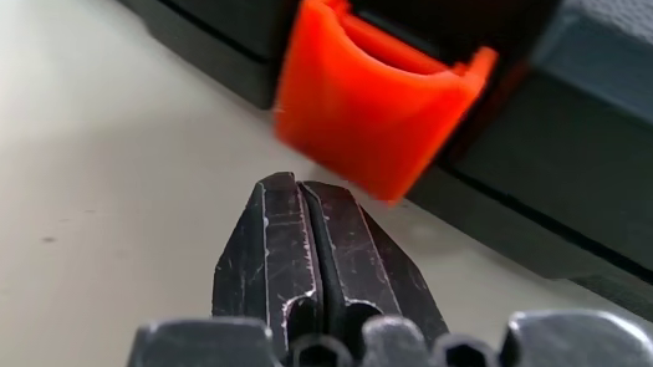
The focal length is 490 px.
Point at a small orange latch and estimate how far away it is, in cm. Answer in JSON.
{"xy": [378, 110], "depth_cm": 7.0}
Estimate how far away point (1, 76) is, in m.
0.123
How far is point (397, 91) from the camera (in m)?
0.067
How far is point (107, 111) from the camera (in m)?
0.120
